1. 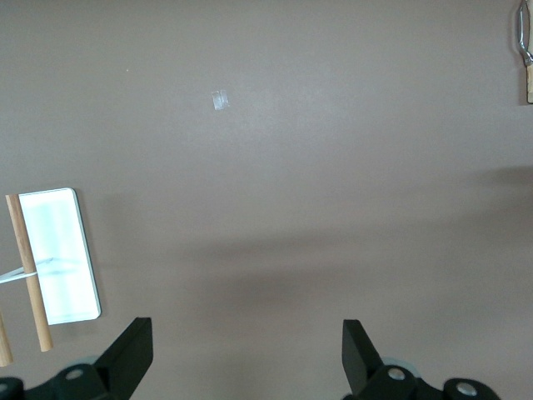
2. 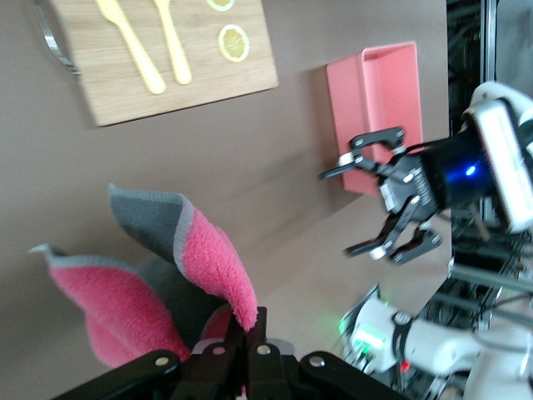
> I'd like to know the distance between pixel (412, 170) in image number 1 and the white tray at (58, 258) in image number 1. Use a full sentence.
Going straight from pixel (412, 170) in image number 1 to the white tray at (58, 258) in image number 1 covers 641 mm.
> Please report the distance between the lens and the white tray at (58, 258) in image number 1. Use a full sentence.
In camera coordinates, the white tray at (58, 258) in image number 1 has a depth of 571 mm.
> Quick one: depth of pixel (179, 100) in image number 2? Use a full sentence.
The camera is separated from pixel (179, 100) in image number 2 by 505 mm.
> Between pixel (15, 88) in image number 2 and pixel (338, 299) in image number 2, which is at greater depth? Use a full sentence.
Measured from the camera, the farther of pixel (15, 88) in image number 2 and pixel (338, 299) in image number 2 is pixel (338, 299) in image number 2.
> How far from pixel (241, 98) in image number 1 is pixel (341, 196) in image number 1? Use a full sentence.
The Euclidean distance from pixel (341, 196) in image number 1 to pixel (241, 98) in image number 1 measures 235 mm.
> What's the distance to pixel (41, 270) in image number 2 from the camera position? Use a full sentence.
Pixel (41, 270) in image number 2 appears at a camera distance of 412 mm.
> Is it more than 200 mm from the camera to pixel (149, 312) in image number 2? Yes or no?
No
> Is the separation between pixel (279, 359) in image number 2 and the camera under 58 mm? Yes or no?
No
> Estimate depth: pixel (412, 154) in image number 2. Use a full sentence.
From where the picture was taken, pixel (412, 154) in image number 2 is about 390 mm away.
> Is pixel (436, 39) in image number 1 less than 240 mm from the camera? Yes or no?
No
